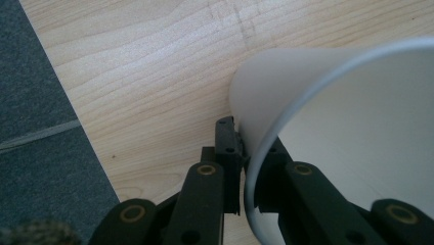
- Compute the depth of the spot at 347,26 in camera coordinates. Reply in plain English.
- Seen from the camera, the spot at 347,26 lies at a depth of 17.6 centimeters.
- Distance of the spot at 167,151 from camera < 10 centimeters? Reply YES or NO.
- NO
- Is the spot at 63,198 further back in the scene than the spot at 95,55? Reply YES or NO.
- YES
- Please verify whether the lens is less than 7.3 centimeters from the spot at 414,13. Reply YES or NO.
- NO
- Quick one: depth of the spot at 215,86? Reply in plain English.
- Looking through the camera, the spot at 215,86 is about 18.1 centimeters away.
